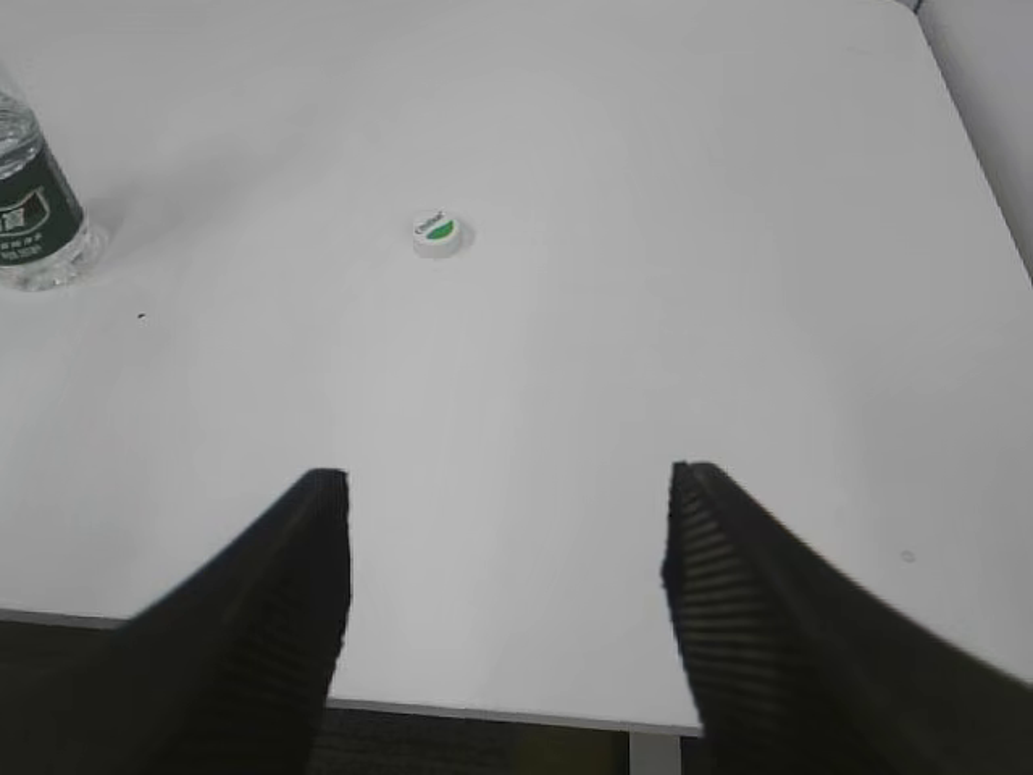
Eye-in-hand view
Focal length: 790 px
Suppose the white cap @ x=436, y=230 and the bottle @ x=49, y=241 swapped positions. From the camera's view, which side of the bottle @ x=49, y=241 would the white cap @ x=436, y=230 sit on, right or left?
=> left
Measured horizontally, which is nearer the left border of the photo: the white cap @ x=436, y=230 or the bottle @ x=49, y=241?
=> the bottle
